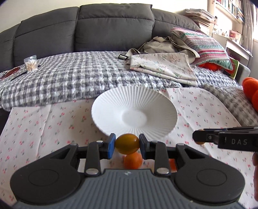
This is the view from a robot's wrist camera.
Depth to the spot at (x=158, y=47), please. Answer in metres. 0.633
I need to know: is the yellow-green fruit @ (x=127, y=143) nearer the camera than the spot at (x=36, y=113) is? Yes.
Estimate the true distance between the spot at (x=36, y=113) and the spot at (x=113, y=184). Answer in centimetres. 39.2
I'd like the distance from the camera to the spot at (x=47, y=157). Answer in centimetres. 6.4
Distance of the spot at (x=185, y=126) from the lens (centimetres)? 30.6
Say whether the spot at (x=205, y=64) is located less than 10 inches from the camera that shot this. No.
